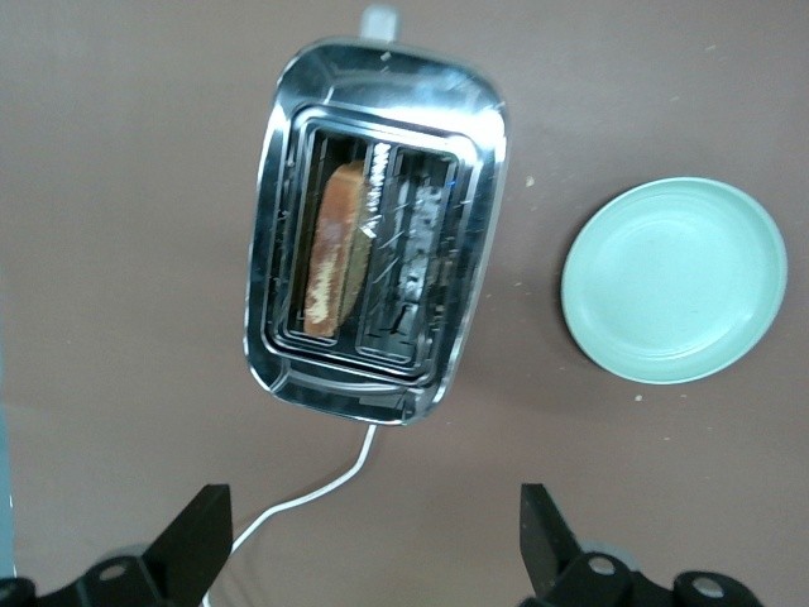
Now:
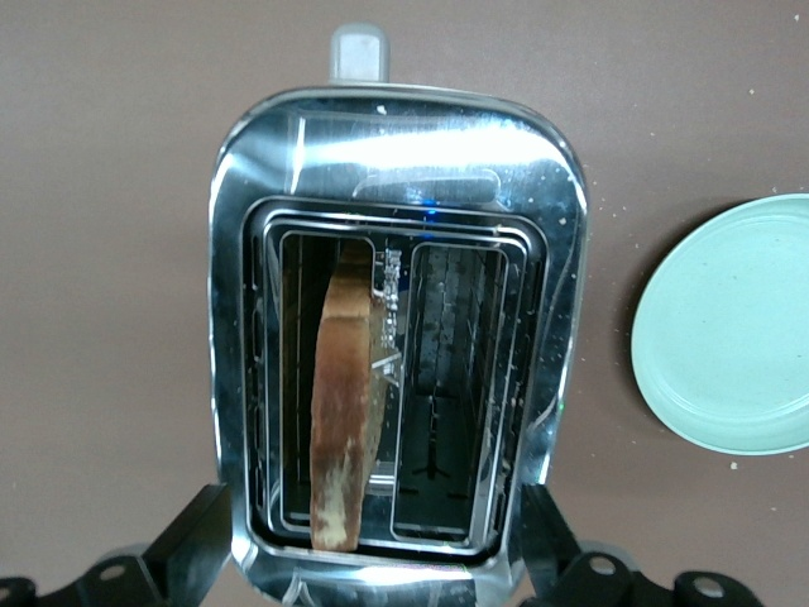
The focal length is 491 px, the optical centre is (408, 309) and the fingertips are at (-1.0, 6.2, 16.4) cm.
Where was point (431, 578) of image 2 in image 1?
[379, 385]
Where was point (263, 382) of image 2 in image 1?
[287, 229]
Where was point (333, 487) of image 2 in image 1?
[323, 273]
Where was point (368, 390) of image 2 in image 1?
[353, 219]
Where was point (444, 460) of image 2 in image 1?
[403, 327]
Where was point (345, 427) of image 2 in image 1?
[336, 235]
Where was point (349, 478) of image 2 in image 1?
[334, 269]
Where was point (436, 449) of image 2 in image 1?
[400, 322]
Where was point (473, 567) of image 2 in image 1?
[409, 382]
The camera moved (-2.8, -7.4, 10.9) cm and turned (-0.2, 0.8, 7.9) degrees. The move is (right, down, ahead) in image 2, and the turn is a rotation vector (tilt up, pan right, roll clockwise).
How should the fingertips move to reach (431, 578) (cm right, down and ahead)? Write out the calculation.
Same point in image 1: (379, 385)
Lens distortion: small
Corrected for the turn = (379, 385) rotated by (0.2, -0.8, -7.9) degrees = (383, 387)
Parallax in y = 387 − 578 = -191 px
Pixels from centre = 387 − 309 = 78 px
Depth = (focal length × move down − pixels from centre × move ahead) ÷ parallax = (491 × (-7.4) − 78 × 10.9) ÷ (-191) = (-3633.4 − 850.2) ÷ (-191) = -4483.6 ÷ (-191) = 23.5 cm
Right of the camera = (x − centre x) × depth ÷ focal length = (431 − 408) × 23.5 ÷ 491 = 1.1 cm
Down from the camera = (y − centre y) × depth ÷ focal length = (578 − 309) × 23.5 ÷ 491 = 12.9 cm
From the fingertips = (right, down, depth) − fingertips = (1.1, 12.9, 23.5) − (-1.0, 6.2, 16.4) = (2.1, 6.7, 7.1) cm
Between the fingers? no
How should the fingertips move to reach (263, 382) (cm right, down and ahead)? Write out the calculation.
Same point in image 1: (287, 229)
Lens distortion: small
Corrected for the turn = (287, 229) rotated by (0.2, -0.8, -7.9) degrees = (270, 245)
Parallax in y = 245 − 382 = -137 px
Pixels from centre = 245 − 309 = -64 px
Depth = (focal length × move down − pixels from centre × move ahead) ÷ parallax = (491 × (-7.4) − (-64) × 10.9) ÷ (-137) = (-3633.4 − (-697.6)) ÷ (-137) = -2935.8 ÷ (-137) = 21.4 cm
Right of the camera = (x − centre x) × depth ÷ focal length = (263 − 408) × 21.4 ÷ 491 = -6.3 cm
Down from the camera = (y − centre y) × depth ÷ focal length = (382 − 309) × 21.4 ÷ 491 = 3.2 cm
From the fingertips = (right, down, depth) − fingertips = (-6.3, 3.2, 21.4) − (-1.0, 6.2, 16.4) = (-5.3, -3.0, 5.0) cm
Between the fingers? no
